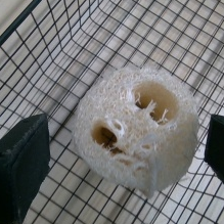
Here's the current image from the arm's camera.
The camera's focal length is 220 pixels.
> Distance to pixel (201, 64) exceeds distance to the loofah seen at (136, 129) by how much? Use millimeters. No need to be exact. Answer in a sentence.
Pixel (201, 64) is 101 millimeters farther back.
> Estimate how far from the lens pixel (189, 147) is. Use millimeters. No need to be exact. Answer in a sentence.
The camera is 102 millimeters from pixel (189, 147).
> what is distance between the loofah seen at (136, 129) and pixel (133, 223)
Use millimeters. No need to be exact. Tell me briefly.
Best guess: 105 millimeters.
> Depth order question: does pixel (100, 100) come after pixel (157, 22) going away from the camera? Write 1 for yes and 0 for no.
0
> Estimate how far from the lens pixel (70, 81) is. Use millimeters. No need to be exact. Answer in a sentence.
I'd estimate 188 millimeters.
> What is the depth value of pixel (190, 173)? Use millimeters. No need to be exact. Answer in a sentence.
It's 183 millimeters away.
